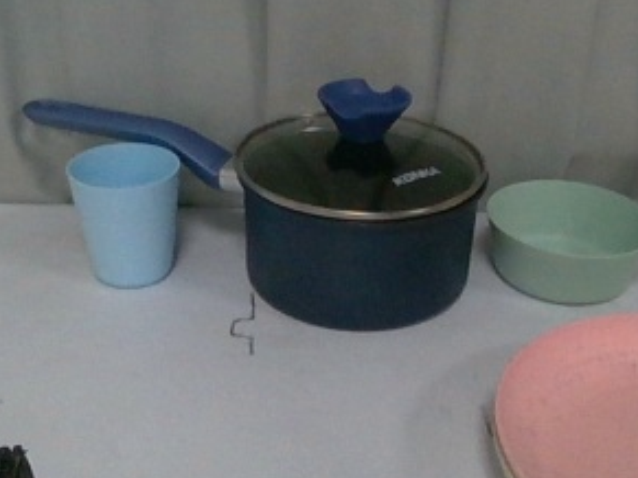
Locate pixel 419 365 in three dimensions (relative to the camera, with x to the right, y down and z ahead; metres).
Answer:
(0.063, 0.079, 0.546)

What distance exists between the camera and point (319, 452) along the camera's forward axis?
471mm

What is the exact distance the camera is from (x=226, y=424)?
1.604ft

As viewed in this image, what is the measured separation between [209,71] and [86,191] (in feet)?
0.454

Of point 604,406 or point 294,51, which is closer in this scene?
point 604,406

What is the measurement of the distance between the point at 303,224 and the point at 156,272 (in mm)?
134

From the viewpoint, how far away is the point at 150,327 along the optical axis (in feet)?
1.882

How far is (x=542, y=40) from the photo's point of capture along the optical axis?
63.1 cm

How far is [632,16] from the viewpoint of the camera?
639mm

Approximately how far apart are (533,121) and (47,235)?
38.3 centimetres

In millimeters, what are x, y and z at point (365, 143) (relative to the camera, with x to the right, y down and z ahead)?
(30, -63, 586)

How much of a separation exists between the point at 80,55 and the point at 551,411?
0.404m

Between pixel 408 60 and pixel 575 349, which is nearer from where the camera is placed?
pixel 575 349

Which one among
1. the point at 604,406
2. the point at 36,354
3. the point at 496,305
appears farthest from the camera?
the point at 496,305

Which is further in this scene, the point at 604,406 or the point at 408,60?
the point at 408,60

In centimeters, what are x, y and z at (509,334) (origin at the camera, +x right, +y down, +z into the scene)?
(12.6, 6.3, 57.9)

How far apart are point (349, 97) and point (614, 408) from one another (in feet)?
0.824

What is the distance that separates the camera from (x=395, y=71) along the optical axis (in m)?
0.648

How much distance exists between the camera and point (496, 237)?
627 millimetres

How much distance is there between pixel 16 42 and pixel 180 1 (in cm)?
12.7

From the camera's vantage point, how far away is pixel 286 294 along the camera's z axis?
0.581m

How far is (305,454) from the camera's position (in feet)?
1.538

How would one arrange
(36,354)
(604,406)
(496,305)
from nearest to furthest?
(604,406), (36,354), (496,305)
